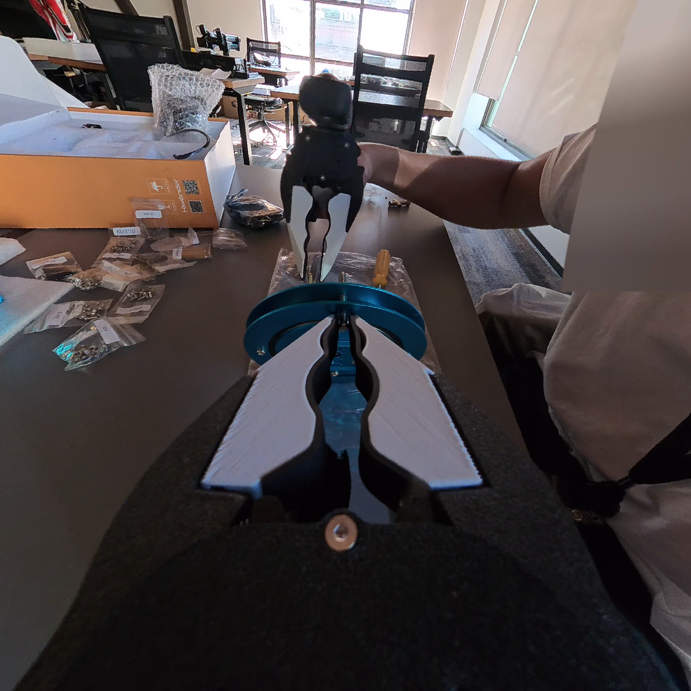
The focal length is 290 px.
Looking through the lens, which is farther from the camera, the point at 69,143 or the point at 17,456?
the point at 69,143

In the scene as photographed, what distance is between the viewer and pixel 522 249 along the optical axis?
2.263m

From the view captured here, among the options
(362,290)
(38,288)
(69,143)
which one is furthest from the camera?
(69,143)

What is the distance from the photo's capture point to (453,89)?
4.802 metres

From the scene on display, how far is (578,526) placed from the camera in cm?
30.1

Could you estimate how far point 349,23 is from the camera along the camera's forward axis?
4.433 metres

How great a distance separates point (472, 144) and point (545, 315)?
15.529 ft

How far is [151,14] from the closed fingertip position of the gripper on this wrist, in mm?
7022

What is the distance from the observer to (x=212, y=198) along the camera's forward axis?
1.313 feet

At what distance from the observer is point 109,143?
0.455 meters

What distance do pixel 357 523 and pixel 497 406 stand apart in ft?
0.775

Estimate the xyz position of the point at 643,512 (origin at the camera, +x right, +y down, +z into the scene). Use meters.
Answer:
(0.256, 0.143, 0.249)

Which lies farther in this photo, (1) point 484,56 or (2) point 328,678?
(1) point 484,56

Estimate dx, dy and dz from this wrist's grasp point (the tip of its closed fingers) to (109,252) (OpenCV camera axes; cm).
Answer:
(-29.0, -10.0, 20.4)

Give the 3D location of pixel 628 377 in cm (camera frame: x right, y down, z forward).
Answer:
(25.9, 3.0, 26.6)

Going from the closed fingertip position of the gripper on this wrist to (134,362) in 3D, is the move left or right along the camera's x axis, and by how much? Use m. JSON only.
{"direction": "left", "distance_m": 0.179}

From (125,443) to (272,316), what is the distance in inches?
5.79

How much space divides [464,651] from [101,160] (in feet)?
1.661

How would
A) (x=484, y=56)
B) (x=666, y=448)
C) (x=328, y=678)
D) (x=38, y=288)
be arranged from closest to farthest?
(x=328, y=678) < (x=666, y=448) < (x=38, y=288) < (x=484, y=56)

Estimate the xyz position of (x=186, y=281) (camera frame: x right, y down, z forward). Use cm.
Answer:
(-18.3, -7.4, 33.4)

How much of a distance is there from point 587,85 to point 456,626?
328.2cm

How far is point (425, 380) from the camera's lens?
0.304ft

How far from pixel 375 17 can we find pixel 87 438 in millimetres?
6575

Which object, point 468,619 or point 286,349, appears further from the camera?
point 286,349

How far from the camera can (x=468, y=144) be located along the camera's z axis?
13.936ft

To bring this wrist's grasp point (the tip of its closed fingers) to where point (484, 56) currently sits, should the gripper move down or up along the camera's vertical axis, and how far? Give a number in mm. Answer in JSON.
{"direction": "up", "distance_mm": 3933}

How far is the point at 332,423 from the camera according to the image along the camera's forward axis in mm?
225
